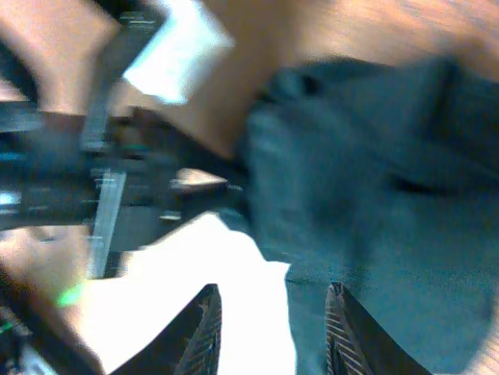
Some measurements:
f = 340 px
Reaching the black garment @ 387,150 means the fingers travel 0.06 meters right, 0.01 meters up and 0.11 meters forward.
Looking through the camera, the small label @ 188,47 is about 0.15 meters away.
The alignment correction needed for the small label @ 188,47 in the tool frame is 0.04 meters left and 0.07 meters up.
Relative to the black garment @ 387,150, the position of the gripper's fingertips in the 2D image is lower.
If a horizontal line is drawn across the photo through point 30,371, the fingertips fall above it.
